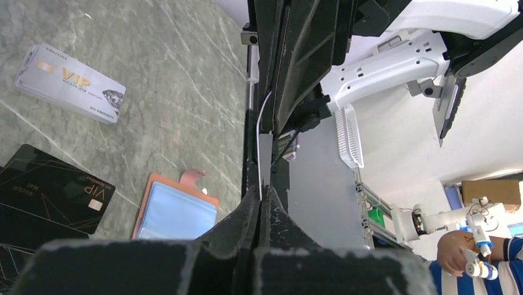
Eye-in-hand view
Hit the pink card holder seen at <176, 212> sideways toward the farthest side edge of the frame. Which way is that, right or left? right
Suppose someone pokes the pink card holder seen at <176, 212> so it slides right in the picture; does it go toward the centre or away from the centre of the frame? toward the centre
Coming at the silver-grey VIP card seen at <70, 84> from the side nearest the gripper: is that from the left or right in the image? right
